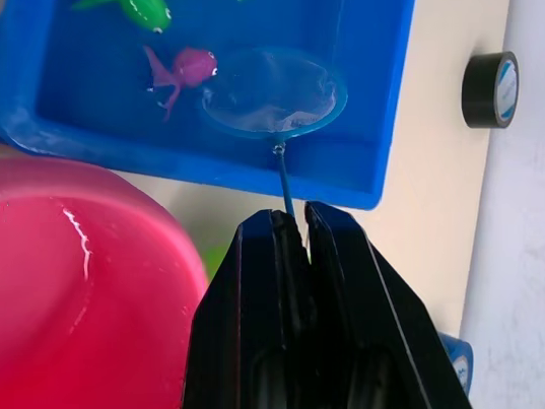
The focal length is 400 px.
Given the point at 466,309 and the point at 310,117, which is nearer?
the point at 310,117

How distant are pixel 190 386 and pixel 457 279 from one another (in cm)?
53.3

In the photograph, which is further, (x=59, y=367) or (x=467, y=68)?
(x=467, y=68)

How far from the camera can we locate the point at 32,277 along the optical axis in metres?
0.161

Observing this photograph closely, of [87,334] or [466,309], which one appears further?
[466,309]

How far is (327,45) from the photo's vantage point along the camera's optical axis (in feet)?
0.796

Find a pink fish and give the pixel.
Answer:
(187,68)

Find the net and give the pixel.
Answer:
(272, 93)

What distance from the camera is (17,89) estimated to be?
105 mm

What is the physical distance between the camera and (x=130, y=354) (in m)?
0.161

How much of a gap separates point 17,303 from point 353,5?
23.2 centimetres

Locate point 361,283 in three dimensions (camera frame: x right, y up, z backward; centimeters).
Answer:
(1.4, -1.2, -6.4)

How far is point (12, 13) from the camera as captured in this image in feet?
0.331

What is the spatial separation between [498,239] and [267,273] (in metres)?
0.590

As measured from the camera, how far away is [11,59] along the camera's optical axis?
0.337ft

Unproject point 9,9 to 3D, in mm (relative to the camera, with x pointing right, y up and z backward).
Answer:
(-69, 51, -101)

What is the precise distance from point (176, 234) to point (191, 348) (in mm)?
70

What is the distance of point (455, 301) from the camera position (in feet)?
1.737

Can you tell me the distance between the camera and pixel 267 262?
67 millimetres
